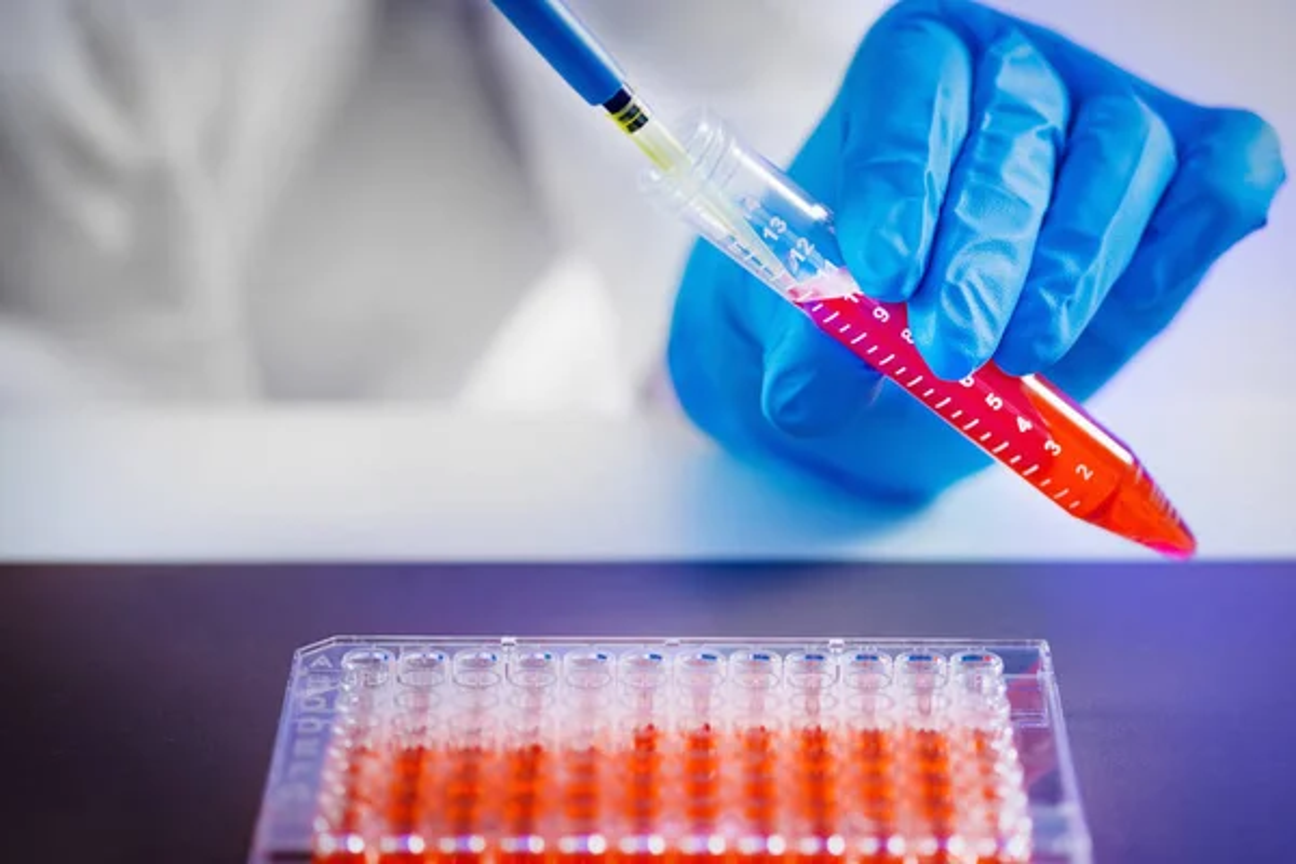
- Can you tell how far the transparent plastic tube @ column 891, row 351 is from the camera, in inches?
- Around 15.5 inches.
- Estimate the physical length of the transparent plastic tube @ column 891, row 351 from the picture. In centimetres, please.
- close to 11.3 centimetres
